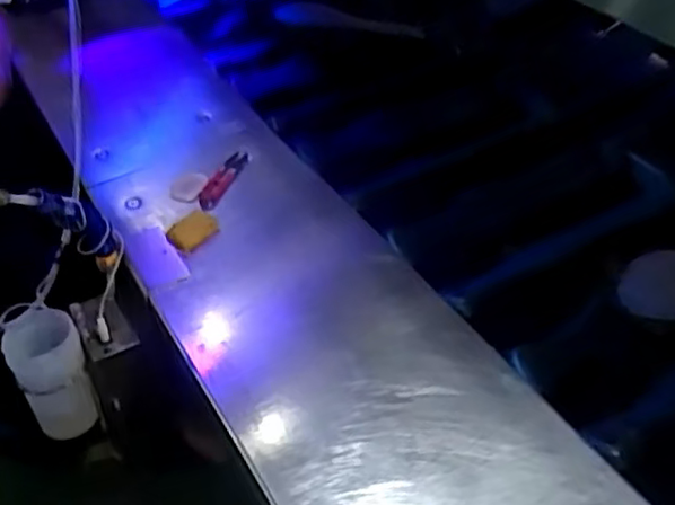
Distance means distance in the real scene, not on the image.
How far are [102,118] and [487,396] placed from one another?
59.0 cm

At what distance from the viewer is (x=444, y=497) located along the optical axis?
1.886 ft

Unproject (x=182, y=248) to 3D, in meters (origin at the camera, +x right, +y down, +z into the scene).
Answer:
(-0.160, -0.004, 0.753)

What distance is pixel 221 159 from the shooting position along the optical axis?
33.85 inches

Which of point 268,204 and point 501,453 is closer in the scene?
point 501,453

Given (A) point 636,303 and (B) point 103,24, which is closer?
(A) point 636,303

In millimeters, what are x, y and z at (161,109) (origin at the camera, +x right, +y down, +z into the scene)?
(-241, -195, 984)

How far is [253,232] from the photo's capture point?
78.7 centimetres

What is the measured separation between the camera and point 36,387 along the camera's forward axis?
0.72 meters

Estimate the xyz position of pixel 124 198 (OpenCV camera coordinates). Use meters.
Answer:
(-0.241, -0.060, 0.815)

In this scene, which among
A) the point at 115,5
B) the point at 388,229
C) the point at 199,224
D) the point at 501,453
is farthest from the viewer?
the point at 115,5

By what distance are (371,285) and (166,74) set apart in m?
0.49

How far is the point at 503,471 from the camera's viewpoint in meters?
0.59

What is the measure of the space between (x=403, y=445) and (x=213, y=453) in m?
0.78

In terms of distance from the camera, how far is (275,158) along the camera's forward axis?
2.902 feet

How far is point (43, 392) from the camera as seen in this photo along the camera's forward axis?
2.405ft

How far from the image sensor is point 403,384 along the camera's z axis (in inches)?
25.42

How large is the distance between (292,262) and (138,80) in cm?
41.1

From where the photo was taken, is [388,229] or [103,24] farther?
[103,24]

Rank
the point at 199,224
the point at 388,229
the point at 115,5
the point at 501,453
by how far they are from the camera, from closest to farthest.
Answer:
the point at 501,453
the point at 199,224
the point at 388,229
the point at 115,5

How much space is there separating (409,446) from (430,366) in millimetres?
81

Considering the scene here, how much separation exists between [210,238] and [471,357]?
292mm

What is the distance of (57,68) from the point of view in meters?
1.00
